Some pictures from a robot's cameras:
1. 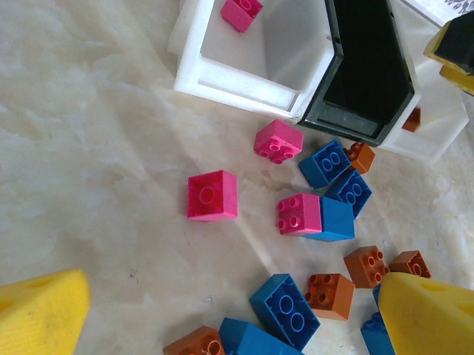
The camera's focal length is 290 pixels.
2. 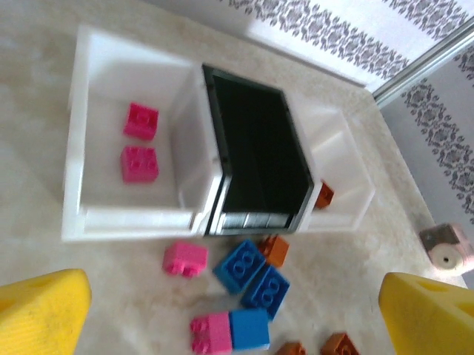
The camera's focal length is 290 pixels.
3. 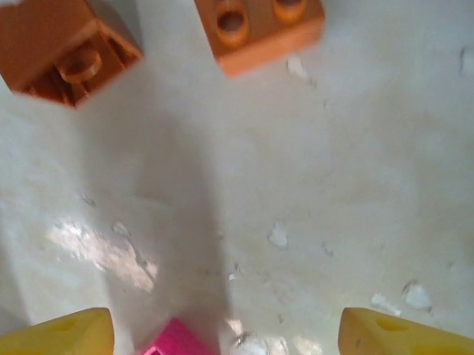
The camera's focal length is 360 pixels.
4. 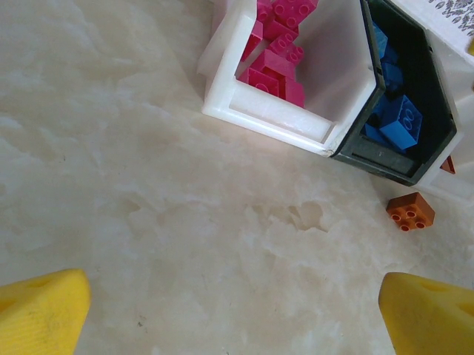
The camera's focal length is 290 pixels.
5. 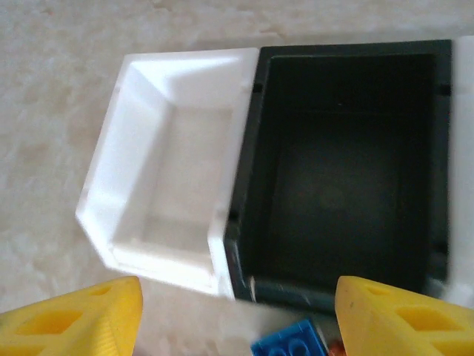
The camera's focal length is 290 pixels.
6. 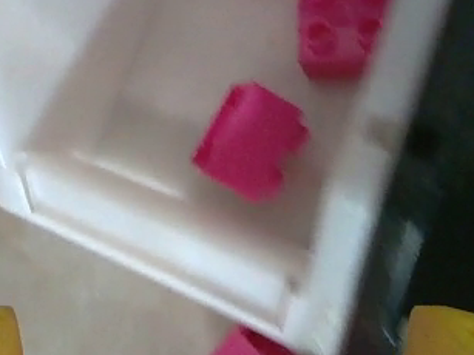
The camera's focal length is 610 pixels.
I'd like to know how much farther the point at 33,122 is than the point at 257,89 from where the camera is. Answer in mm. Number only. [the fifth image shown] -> 179
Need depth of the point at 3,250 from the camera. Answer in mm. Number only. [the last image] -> 239
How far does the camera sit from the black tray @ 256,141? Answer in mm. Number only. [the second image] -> 404
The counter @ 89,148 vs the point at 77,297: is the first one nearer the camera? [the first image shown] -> no
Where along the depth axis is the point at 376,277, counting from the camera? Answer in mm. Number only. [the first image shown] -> 278
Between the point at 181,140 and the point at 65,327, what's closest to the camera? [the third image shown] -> point at 65,327
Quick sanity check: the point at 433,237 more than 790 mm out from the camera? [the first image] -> no
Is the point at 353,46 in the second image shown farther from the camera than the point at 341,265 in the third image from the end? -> yes
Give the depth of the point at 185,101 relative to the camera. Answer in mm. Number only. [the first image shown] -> 250
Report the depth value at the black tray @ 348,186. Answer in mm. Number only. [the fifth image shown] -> 239
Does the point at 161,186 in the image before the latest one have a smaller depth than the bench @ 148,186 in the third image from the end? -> no
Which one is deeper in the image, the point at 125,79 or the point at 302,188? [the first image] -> point at 302,188
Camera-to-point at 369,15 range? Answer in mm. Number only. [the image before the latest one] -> 278
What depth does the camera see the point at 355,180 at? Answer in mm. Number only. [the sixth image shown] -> 129
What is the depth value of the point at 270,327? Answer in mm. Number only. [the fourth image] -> 201
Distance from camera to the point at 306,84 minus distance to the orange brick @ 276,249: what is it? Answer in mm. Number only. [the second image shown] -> 283
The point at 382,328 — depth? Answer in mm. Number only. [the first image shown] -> 262
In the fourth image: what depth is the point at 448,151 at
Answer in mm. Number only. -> 290
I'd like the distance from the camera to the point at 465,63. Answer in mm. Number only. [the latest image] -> 126
